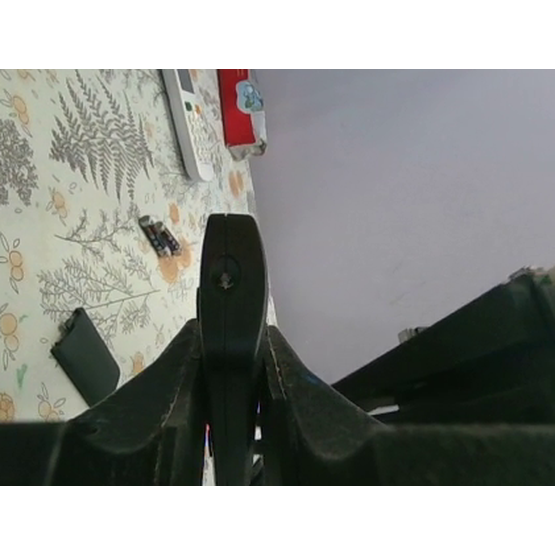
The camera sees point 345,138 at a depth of 84.3 centimeters.
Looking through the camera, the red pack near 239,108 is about 72.0 centimeters away.
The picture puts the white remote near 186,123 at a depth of 51.6 centimeters.
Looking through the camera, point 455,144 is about 80.4 centimeters away.
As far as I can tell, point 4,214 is 26.5 centimeters from the camera.
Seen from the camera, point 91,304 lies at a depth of 33.0 centimeters.
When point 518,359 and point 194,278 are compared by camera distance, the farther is point 194,278.
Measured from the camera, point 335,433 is 7.4 centimeters away.
